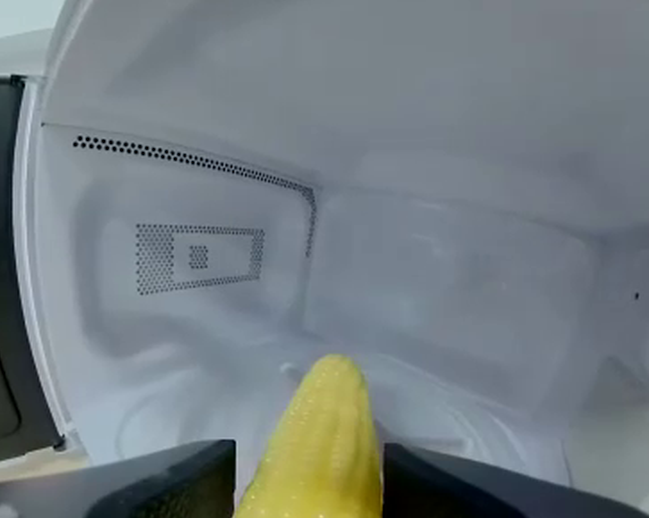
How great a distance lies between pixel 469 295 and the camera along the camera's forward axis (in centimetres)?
23.7

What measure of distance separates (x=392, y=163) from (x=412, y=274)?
0.354 ft

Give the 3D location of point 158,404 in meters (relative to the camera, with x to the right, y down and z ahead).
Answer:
(-0.119, 0.099, 0.153)

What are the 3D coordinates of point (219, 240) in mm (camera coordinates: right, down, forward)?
(-97, -20, 244)

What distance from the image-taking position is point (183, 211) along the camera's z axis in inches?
7.89

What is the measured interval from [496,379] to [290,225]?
0.866 feet

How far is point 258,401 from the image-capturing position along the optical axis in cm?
18.3

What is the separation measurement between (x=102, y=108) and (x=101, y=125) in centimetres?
1.0

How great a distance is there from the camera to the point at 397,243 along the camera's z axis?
0.276 meters

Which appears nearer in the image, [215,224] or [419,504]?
[419,504]

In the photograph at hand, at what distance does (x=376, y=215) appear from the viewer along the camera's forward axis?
11.32 inches

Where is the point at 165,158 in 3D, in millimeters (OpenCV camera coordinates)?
(-104, -72, 166)

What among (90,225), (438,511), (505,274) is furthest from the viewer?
(505,274)

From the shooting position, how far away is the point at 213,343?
23.5cm

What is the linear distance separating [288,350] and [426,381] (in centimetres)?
14.4

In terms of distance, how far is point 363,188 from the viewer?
28.4 cm

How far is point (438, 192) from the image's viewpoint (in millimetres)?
238

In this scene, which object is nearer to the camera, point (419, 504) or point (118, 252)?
point (419, 504)

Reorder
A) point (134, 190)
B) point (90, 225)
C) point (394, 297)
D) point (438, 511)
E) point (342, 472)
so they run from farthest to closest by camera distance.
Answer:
point (394, 297) > point (134, 190) > point (90, 225) > point (342, 472) > point (438, 511)

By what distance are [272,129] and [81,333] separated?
0.629 feet

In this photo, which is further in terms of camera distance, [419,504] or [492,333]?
[492,333]

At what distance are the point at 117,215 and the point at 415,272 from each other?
0.840 ft

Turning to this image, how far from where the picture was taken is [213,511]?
5.8 cm
